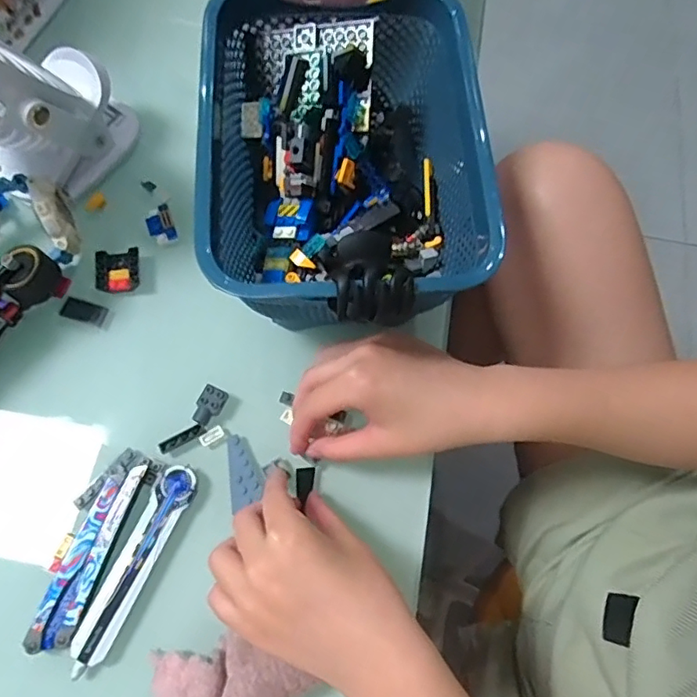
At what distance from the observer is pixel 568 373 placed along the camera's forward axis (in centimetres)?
34.1

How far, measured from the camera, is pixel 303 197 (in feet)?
1.19

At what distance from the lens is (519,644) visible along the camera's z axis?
46.8cm

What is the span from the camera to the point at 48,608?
0.32 meters

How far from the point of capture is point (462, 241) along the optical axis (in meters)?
0.35

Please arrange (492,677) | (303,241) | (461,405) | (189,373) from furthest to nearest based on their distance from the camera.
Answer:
(492,677) > (189,373) > (303,241) > (461,405)

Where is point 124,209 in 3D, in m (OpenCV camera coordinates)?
(-0.183, -0.113, 0.446)

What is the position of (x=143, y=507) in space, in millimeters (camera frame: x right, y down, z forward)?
(-129, 101, 345)

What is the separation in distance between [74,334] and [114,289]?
4.3 centimetres

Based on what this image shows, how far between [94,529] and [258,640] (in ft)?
0.44

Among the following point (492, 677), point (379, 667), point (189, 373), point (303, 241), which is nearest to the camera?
point (379, 667)

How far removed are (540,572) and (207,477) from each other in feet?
1.04

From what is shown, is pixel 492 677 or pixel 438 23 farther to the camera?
pixel 492 677

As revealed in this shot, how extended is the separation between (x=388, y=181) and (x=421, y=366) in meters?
0.14

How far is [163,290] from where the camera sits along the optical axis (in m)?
0.41

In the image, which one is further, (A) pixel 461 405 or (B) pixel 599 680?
(B) pixel 599 680

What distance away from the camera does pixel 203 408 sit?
1.210 feet

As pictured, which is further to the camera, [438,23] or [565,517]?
[565,517]

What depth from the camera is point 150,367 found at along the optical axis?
398 millimetres

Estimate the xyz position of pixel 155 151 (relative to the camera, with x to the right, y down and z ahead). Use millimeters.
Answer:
(-160, -163, 454)

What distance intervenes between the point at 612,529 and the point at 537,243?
0.22 metres

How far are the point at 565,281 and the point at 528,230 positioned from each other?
1.87 inches

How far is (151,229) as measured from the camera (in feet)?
1.38
